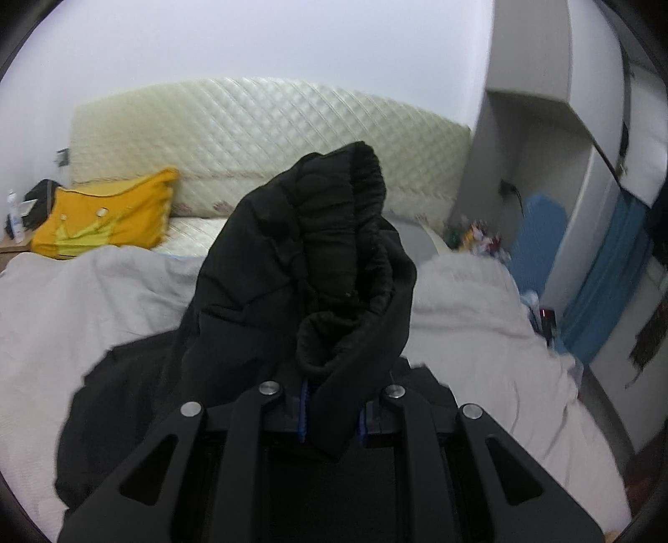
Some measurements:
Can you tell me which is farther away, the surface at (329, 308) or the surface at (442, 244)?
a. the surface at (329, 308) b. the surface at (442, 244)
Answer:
b
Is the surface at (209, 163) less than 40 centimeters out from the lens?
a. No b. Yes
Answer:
a
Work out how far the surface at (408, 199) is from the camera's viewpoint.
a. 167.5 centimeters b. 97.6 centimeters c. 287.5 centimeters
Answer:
b
